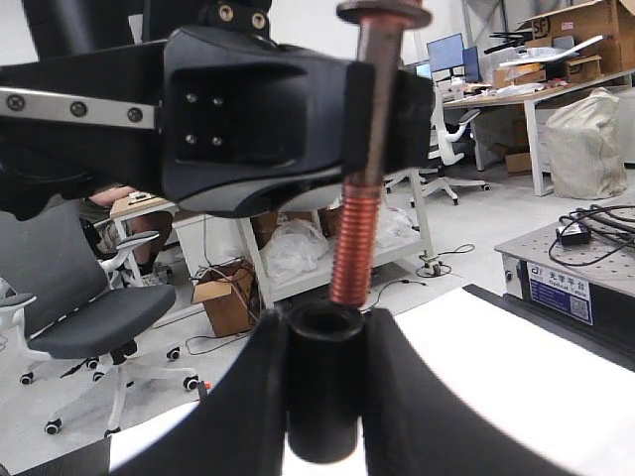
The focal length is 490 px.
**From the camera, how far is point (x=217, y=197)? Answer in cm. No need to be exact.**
14

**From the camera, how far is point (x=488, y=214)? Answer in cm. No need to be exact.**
327

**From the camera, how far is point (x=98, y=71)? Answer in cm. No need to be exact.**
14

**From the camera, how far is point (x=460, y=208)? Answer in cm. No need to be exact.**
353

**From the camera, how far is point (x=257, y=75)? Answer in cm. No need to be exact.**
12

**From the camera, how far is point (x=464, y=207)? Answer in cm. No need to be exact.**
353

